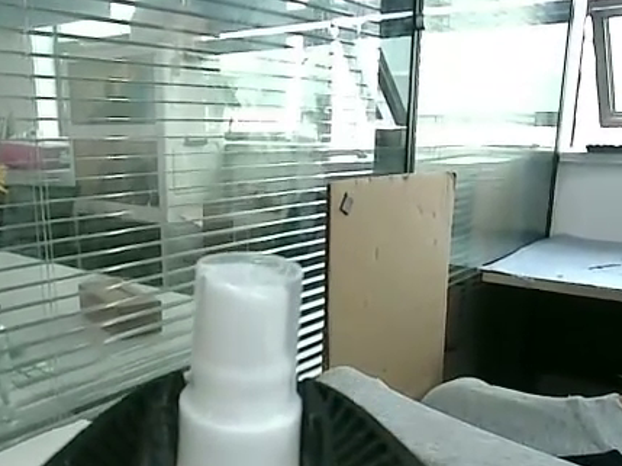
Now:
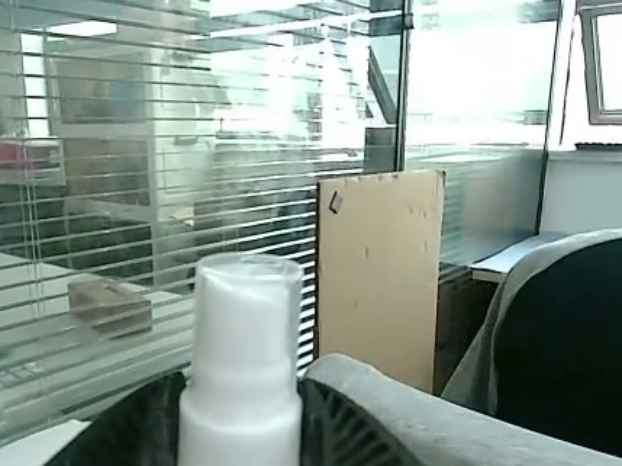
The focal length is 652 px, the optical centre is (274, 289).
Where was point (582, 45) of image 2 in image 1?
[593, 47]
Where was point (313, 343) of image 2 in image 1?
[323, 344]
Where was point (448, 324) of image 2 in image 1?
[458, 326]
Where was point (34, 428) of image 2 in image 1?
[45, 428]
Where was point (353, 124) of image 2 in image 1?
[362, 125]
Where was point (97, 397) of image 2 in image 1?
[107, 397]
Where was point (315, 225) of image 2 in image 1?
[325, 227]
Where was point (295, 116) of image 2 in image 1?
[304, 118]
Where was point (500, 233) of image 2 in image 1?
[511, 235]
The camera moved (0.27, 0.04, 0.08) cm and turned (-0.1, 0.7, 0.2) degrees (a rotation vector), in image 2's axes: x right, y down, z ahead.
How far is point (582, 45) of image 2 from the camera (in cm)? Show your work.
Same point in image 1: (593, 47)
Lens distortion: small
Without the rotation = (593, 47) rotated by (0.1, -0.7, -0.2) degrees = (583, 46)
Parallax in x = 583 − 582 = 1 px, too small to triangulate
Depth ≈ 181.9 cm
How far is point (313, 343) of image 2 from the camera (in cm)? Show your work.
Same point in image 1: (323, 344)
Lens distortion: small
Without the rotation = (323, 344) rotated by (0.1, -0.7, -0.2) degrees = (315, 343)
Parallax in x = 315 − 313 = 2 px, too small to triangulate
Depth ≈ 111.1 cm
